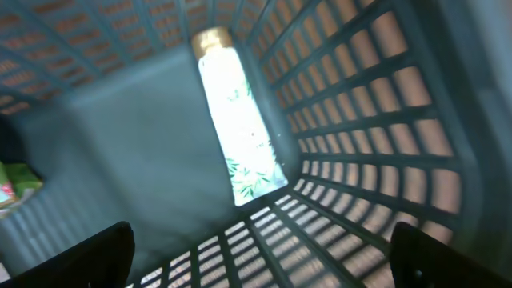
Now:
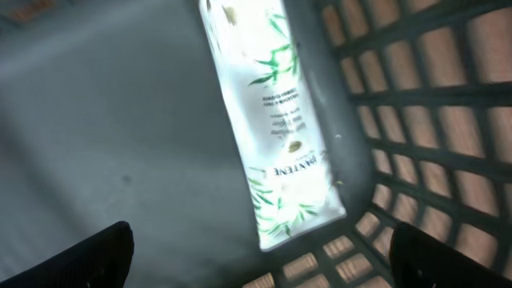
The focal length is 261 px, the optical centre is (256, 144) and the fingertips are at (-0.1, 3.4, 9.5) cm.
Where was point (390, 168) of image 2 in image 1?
[307, 148]
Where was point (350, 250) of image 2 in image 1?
[293, 201]
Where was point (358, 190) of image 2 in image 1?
[294, 167]
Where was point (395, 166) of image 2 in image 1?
[309, 146]
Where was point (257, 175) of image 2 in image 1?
[230, 155]
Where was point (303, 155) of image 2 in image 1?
[256, 140]
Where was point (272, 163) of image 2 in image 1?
[239, 145]
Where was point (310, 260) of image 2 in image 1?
[267, 211]
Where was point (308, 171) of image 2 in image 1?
[260, 150]
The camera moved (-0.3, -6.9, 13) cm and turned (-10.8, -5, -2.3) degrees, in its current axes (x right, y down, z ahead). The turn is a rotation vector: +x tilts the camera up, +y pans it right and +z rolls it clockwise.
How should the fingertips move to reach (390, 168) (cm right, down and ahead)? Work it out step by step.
In image 1: (307, 148)
Lens distortion: small
With the camera's turn undone = (307, 148) rotated by (10.8, 5, 2.3) degrees = (333, 100)
Disparity in y = 100 − 168 = -68 px
Pixels from centre = 100 − 144 = -44 px
Depth = (focal length × move down − pixels from centre × move ahead) ÷ disparity = (261 × (-6.9) − (-44) × 13) ÷ (-68) = (-1800.9 − (-572)) ÷ (-68) = -1228.9 ÷ (-68) = 18.1 cm
Right of the camera = (x − centre x) × depth ÷ focal length = (390 − 256) × 18.1 ÷ 261 = 9.3 cm
Down from the camera = (y − centre y) × depth ÷ focal length = (168 − 144) × 18.1 ÷ 261 = 1.7 cm
Offset = (right, down, depth) − fingertips = (9.3, 1.7, 18.1) − (-0.1, 3.4, 9.5) = (9.4, -1.7, 8.6) cm
If I closed now, would that point be between the fingertips? no
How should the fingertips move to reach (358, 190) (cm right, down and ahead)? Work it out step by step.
In image 1: (294, 167)
Lens distortion: small
With the camera's turn undone = (294, 167) rotated by (10.8, 5, 2.3) degrees = (318, 120)
Disparity in y = 120 − 190 = -70 px
Pixels from centre = 120 − 144 = -24 px
Depth = (focal length × move down − pixels from centre × move ahead) ÷ disparity = (261 × (-6.9) − (-24) × 13) ÷ (-70) = (-1800.9 − (-312)) ÷ (-70) = -1488.9 ÷ (-70) = 21.3 cm
Right of the camera = (x − centre x) × depth ÷ focal length = (358 − 256) × 21.3 ÷ 261 = 8.3 cm
Down from the camera = (y − centre y) × depth ÷ focal length = (190 − 144) × 21.3 ÷ 261 = 3.8 cm
Offset = (right, down, depth) − fingertips = (8.3, 3.8, 21.3) − (-0.1, 3.4, 9.5) = (8.4, 0.4, 11.8) cm
If I closed now, would that point be between the fingertips? no
